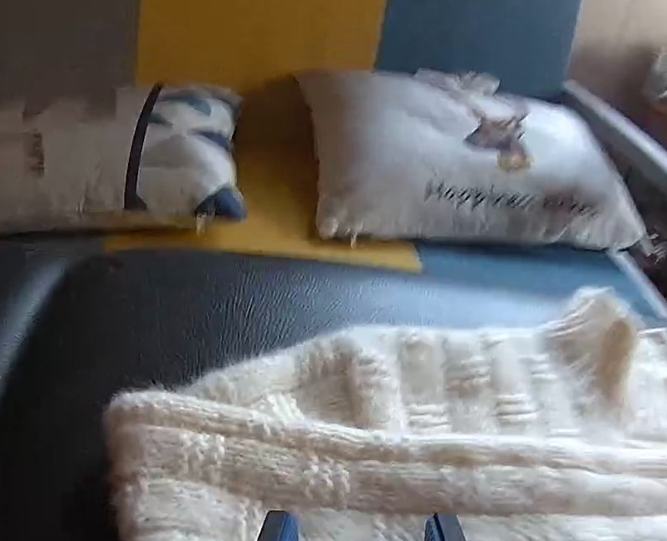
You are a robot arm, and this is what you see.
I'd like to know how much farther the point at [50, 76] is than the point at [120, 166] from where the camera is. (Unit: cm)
17.5 centimeters
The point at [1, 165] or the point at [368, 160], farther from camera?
the point at [368, 160]
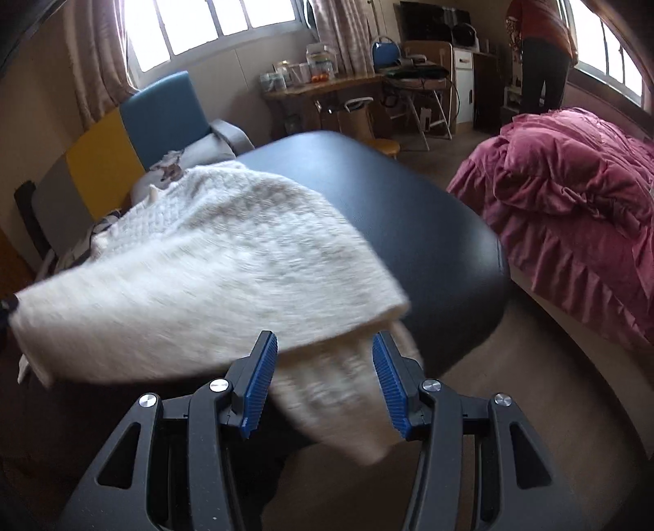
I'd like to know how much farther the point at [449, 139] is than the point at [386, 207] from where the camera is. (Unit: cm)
119.5 centimeters
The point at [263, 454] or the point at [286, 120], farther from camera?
the point at [286, 120]
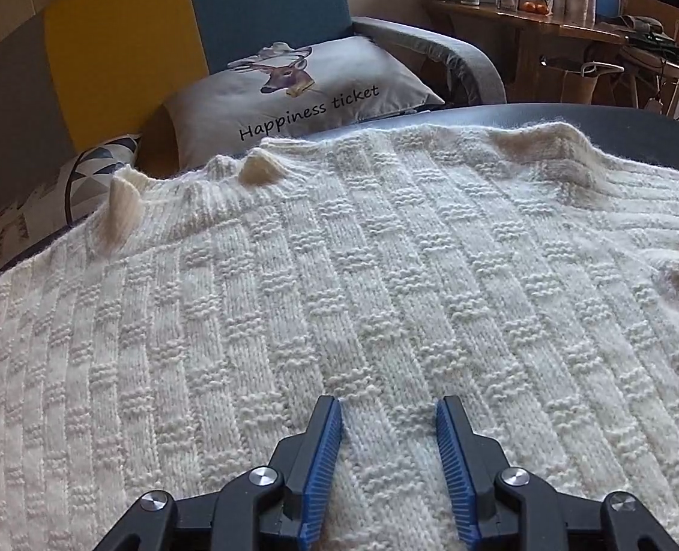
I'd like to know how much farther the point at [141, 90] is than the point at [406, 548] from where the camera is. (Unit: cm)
62.0 centimeters
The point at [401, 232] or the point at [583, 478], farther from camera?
the point at [401, 232]
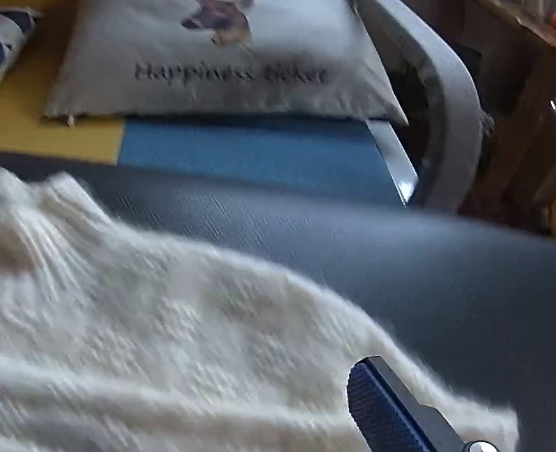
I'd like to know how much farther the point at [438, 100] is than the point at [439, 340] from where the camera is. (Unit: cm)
28.3 centimeters
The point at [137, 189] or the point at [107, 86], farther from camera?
the point at [107, 86]
